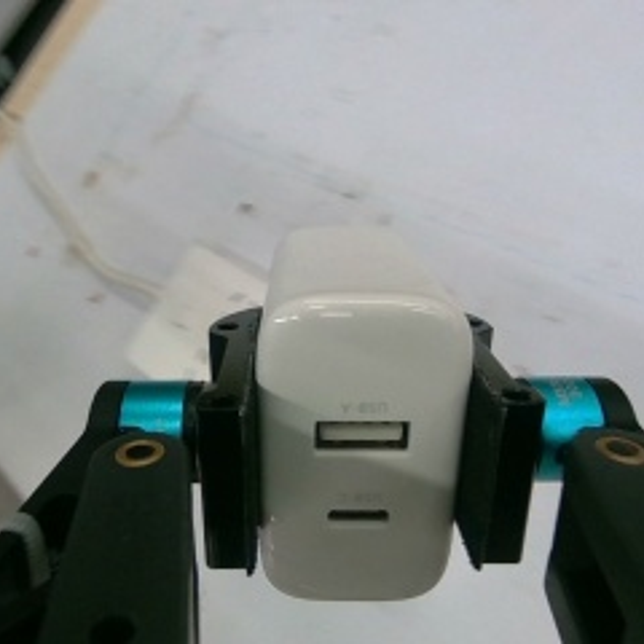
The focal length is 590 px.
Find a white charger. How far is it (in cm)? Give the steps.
Pixel: (366, 342)
Edges: (261, 414), (462, 414)
Span in the image = 462 − 261 = 201 px
True span ≈ 3.0 cm
Depth = focal length × true span ÷ span in the image = 590 × 3.0 ÷ 201 = 8.8 cm
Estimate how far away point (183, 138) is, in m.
0.451
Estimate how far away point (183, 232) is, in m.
0.421
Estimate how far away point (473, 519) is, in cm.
8.7
